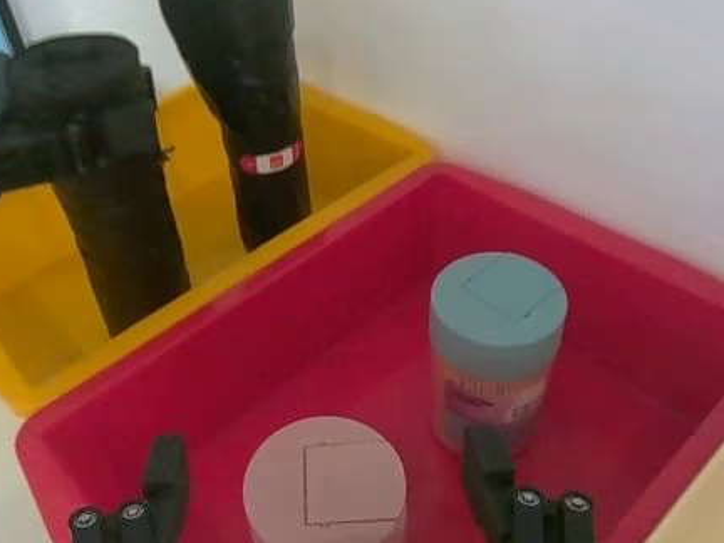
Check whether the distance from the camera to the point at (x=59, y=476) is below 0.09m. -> no
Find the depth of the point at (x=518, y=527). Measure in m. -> 0.145m
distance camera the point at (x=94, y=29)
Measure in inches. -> 23.5in
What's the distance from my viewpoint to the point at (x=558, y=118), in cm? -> 30.2cm
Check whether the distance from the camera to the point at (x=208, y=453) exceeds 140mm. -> yes
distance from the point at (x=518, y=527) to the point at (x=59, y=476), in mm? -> 152mm
